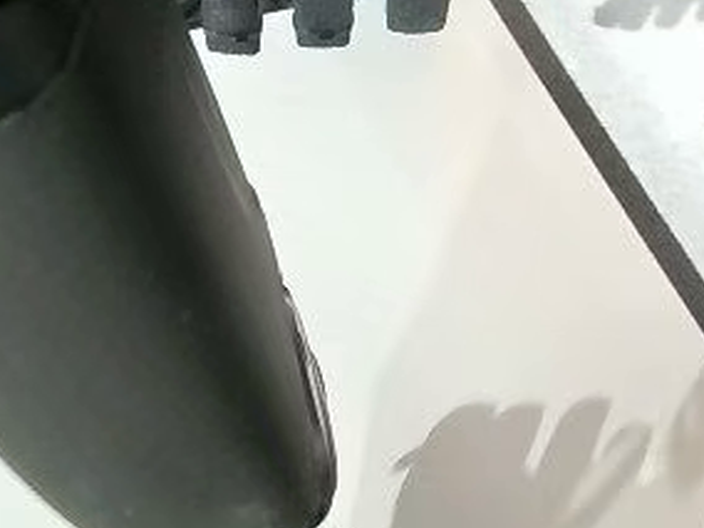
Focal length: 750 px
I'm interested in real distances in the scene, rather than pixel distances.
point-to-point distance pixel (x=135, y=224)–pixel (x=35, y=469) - 4.0 centimeters
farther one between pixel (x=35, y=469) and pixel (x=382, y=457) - Pixel (x=382, y=457)
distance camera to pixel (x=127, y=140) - 5.6 centimeters
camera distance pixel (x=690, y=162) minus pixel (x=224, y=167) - 62.6 centimeters
